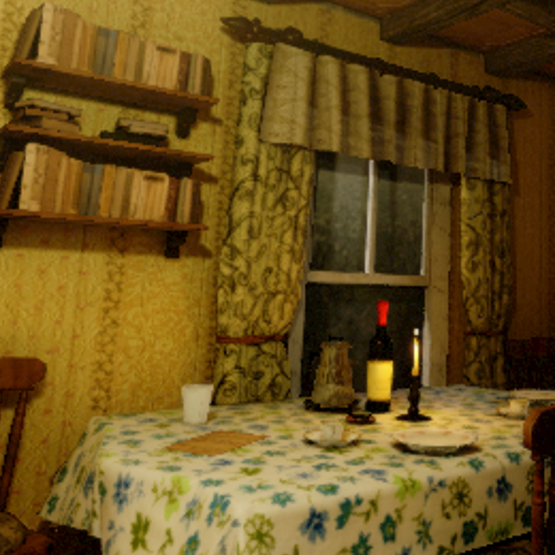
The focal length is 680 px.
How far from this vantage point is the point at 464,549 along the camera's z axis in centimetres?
215

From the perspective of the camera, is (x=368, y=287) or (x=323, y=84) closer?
(x=323, y=84)

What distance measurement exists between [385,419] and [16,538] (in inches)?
51.5

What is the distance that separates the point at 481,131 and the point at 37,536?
2863 mm

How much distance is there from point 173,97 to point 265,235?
2.47ft

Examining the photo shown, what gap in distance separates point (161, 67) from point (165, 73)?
0.10ft

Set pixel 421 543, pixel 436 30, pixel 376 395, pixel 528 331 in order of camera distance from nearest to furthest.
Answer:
pixel 421 543
pixel 376 395
pixel 436 30
pixel 528 331

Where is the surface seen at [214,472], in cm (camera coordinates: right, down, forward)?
(-15, 54, 211)

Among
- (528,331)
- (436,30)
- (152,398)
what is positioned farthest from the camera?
(528,331)

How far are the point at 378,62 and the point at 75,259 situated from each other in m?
1.76

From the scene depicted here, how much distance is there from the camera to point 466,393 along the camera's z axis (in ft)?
11.5

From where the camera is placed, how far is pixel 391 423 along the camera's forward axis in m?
2.77

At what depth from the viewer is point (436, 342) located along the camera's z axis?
395 cm

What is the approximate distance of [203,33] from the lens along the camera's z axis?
323 cm

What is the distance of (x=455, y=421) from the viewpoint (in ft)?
9.22

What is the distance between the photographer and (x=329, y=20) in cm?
356

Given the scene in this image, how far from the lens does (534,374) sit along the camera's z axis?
4.38 m

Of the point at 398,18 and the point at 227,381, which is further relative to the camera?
the point at 398,18

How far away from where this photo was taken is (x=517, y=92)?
428 centimetres

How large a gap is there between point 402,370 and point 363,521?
201 centimetres

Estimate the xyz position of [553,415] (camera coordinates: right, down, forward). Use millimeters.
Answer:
(741, 365, 1783)

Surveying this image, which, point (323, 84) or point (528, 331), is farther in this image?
point (528, 331)

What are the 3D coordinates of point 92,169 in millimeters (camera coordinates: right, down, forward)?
(-686, -435, 2791)
